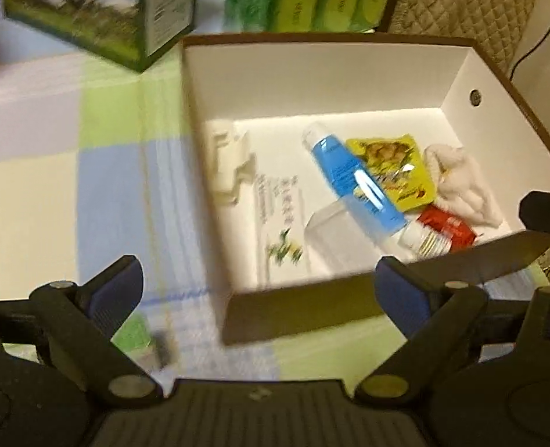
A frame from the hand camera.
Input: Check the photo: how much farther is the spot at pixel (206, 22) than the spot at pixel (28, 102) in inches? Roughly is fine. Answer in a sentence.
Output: Seen from the camera, the spot at pixel (206, 22) lies further off than the spot at pixel (28, 102) by about 5 inches.
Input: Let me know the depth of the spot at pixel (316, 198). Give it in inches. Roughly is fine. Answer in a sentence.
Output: The range from the camera to the spot at pixel (316, 198) is 17 inches.
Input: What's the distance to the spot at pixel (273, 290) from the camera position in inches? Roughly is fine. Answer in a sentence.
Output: The spot at pixel (273, 290) appears at a camera distance of 10 inches.
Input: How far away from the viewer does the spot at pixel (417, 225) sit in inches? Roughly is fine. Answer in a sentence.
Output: From the lens, the spot at pixel (417, 225) is about 16 inches away.
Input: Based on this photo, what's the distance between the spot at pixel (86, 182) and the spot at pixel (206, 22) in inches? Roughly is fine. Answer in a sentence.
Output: The spot at pixel (206, 22) lies at a distance from the spot at pixel (86, 182) of about 12 inches.
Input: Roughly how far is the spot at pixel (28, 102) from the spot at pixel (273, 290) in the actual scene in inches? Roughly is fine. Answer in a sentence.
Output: The Euclidean distance from the spot at pixel (28, 102) to the spot at pixel (273, 290) measures 15 inches.
